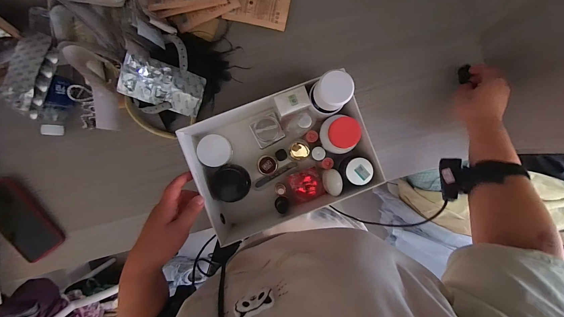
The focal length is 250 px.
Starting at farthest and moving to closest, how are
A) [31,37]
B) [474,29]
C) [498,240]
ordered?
[474,29] → [31,37] → [498,240]

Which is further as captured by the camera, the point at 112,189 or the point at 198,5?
the point at 112,189

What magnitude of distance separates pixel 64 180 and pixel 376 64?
68.0 centimetres

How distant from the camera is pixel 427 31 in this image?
50.6 centimetres

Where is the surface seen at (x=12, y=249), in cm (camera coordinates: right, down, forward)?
(-53.4, 18.0, 50.2)

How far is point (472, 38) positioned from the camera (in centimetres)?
50.4

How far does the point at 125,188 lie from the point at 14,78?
9.98 inches

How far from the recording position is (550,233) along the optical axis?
314mm

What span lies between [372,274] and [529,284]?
6.26 inches

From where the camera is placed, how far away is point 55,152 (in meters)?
0.485

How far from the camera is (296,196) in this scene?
19.19 inches

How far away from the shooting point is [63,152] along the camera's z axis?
49.0cm

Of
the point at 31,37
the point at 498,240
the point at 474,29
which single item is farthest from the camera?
the point at 474,29

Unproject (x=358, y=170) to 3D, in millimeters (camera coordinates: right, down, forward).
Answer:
(130, 20, 428)

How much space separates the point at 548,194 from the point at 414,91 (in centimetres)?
50.9

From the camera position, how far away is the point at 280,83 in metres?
0.569

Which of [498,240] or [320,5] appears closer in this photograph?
[498,240]

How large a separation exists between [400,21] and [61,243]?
81.7 centimetres

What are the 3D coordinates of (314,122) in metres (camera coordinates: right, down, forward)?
(0.059, -0.064, 0.457)

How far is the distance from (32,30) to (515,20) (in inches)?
33.00

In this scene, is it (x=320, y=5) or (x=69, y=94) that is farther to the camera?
(x=320, y=5)

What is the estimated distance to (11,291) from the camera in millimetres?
720

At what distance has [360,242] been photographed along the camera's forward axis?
0.953 ft
